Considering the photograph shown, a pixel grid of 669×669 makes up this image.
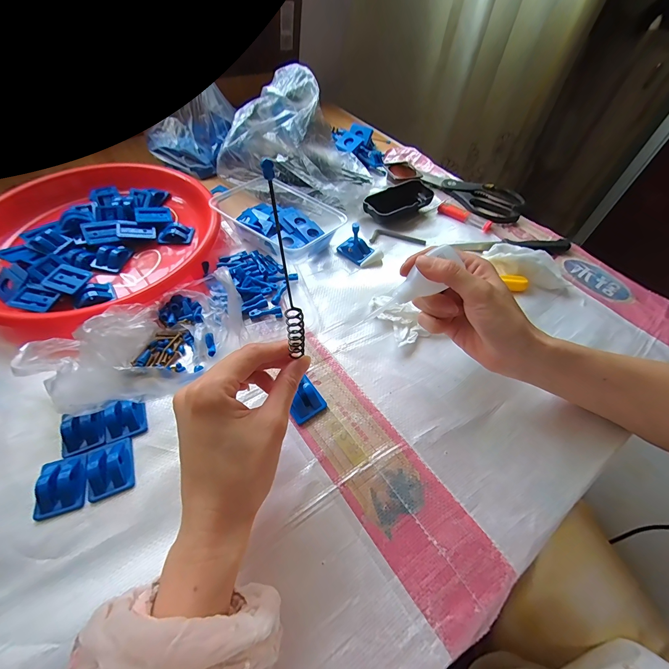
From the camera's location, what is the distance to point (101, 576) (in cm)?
23.4

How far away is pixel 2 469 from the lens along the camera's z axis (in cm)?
27.2

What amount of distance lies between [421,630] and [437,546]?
5.2cm

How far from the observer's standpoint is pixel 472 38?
843mm

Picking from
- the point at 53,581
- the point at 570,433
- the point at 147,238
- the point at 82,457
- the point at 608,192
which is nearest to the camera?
the point at 53,581

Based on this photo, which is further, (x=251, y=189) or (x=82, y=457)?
(x=251, y=189)

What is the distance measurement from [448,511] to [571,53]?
1.517 metres

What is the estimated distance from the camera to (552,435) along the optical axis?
305 millimetres

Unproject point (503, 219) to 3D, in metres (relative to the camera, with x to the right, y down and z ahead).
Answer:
(0.263, -0.179, 0.499)

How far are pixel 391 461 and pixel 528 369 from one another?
0.142m

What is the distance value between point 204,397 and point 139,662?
0.388ft

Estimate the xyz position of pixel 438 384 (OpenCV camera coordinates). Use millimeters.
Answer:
(108, 52, 334)

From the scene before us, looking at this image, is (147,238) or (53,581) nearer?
(53,581)

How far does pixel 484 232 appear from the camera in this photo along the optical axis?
0.485m

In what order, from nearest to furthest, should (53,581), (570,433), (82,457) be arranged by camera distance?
(53,581) < (82,457) < (570,433)

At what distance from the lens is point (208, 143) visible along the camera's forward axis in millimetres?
532

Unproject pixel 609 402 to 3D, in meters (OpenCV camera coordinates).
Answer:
(0.243, 0.060, 0.283)

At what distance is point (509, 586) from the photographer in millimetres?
239

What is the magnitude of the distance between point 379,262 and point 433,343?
147 millimetres

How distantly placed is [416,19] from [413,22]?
11mm

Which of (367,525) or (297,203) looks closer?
(367,525)

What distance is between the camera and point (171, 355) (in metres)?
0.340

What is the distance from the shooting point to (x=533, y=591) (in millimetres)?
324
